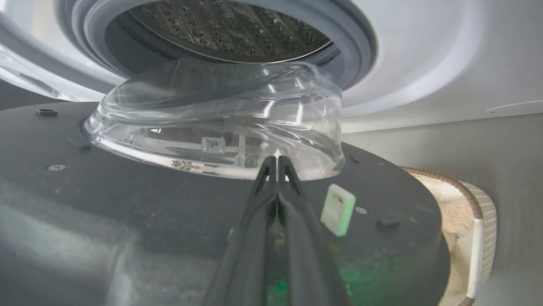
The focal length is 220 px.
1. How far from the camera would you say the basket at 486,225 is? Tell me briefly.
Around 12.8 inches.
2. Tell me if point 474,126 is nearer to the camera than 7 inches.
no
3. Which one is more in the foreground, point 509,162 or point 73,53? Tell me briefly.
Pretty sure it's point 73,53.
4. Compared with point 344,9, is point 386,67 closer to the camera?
no
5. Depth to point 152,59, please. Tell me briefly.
Roughly 12.6 inches from the viewpoint.
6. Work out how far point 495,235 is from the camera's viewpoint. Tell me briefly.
The camera is 14.7 inches from point 495,235.
